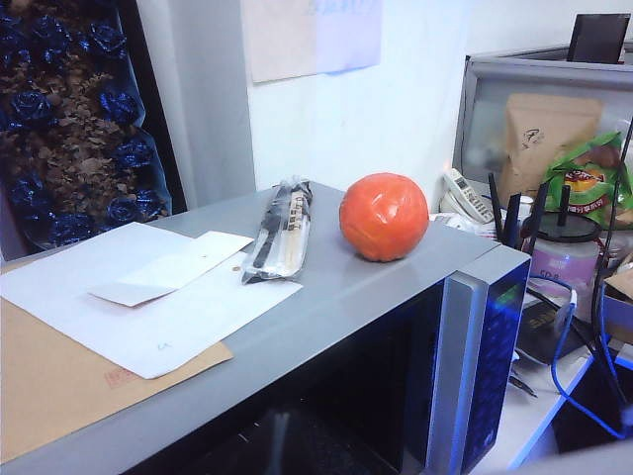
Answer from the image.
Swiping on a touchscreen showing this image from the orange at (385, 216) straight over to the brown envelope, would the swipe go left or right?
left
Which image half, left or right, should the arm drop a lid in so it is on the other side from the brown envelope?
right
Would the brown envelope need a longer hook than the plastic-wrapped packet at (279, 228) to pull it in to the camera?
no
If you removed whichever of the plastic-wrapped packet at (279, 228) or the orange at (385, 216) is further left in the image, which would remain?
the orange
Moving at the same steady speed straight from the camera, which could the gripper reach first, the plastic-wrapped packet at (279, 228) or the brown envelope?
the brown envelope
